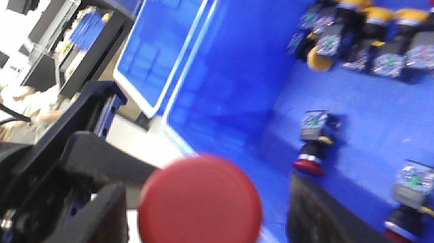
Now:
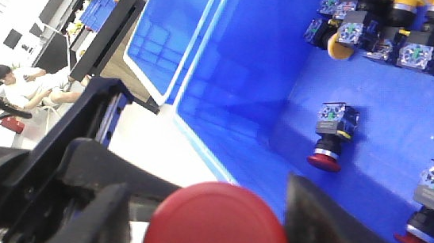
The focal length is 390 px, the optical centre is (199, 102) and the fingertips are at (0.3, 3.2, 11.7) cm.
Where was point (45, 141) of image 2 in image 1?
[46, 136]
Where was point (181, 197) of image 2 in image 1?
[173, 168]
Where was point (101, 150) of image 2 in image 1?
[99, 141]
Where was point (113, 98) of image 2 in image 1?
[108, 99]
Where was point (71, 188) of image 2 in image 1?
[71, 177]
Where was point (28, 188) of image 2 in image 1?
[32, 177]
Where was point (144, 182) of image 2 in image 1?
[139, 168]
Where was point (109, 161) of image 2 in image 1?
[107, 151]
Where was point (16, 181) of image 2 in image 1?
[22, 169]
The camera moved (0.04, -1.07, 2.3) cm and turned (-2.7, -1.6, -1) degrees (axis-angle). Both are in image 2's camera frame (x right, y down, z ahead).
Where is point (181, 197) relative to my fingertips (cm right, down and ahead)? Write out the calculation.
In image 1: (173, 168)
Lens distortion: small
Without the rotation = (173, 168) rotated by (2.7, 1.6, 1) degrees = (183, 149)
Disparity in y = 149 - 197 = -48 px
Pixels from centre = 149 - 102 = 47 px
Depth = (focal length · move down - pixels from centre · move ahead) / disparity = (390 · (-1.07) - 47 · 2.3) / (-48) = (-417.3 - 108.1) / (-48) = -525.4 / (-48) = 10.9 cm
Right of the camera = (x - centre x) · depth / focal length = (181 - 199) · 10.9 / 390 = -0.5 cm
Down from the camera = (y - centre y) · depth / focal length = (197 - 102) · 10.9 / 390 = 2.7 cm
From the fingertips = (right, down, depth) - fingertips = (-0.5, 2.7, 10.9) - (0.3, 3.2, 11.7) = (-0.8, -0.5, -0.8) cm
Is that point where the fingertips would close? yes
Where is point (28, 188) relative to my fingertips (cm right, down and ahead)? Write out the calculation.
In image 1: (32, 177)
Lens distortion: small
Without the rotation = (32, 177) rotated by (2.7, 1.6, 1) degrees = (45, 155)
Disparity in y = 155 - 188 = -33 px
Pixels from centre = 155 - 102 = 53 px
Depth = (focal length · move down - pixels from centre · move ahead) / disparity = (390 · (-1.07) - 53 · 2.3) / (-33) = (-417.3 - 121.9) / (-33) = -539.2 / (-33) = 16.3 cm
Right of the camera = (x - centre x) · depth / focal length = (28 - 199) · 16.3 / 390 = -7.1 cm
Down from the camera = (y - centre y) · depth / focal length = (188 - 102) · 16.3 / 390 = 3.6 cm
From the fingertips = (right, down, depth) - fingertips = (-7.1, 3.6, 16.3) - (0.3, 3.2, 11.7) = (-7.4, 0.4, 4.6) cm
Is that point where the fingertips would close? no
